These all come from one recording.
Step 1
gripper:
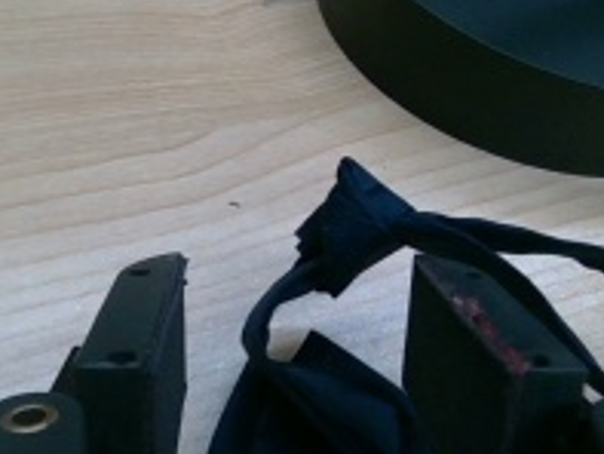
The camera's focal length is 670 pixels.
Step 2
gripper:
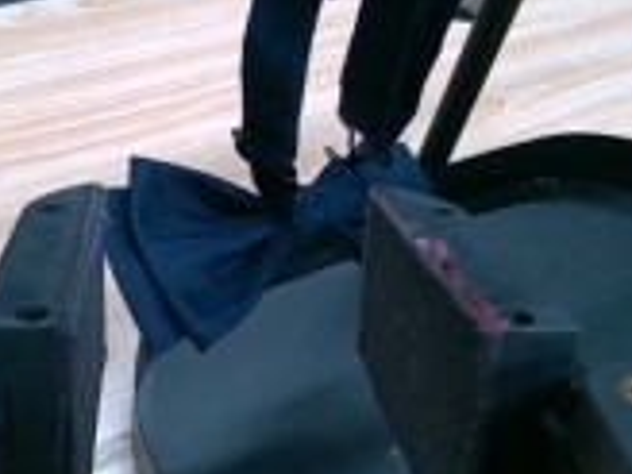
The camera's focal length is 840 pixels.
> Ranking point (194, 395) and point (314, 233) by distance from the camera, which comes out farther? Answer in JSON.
{"value": "point (194, 395)"}
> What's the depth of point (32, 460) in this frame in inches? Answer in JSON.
{"value_in": 2.9}
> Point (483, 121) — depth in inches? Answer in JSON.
{"value_in": 17.9}
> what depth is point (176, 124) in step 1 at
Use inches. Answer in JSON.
{"value_in": 7.2}
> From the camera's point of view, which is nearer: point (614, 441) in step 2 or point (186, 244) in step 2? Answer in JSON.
{"value": "point (614, 441) in step 2"}
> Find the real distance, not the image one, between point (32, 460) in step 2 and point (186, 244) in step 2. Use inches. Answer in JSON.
{"value_in": 5.8}
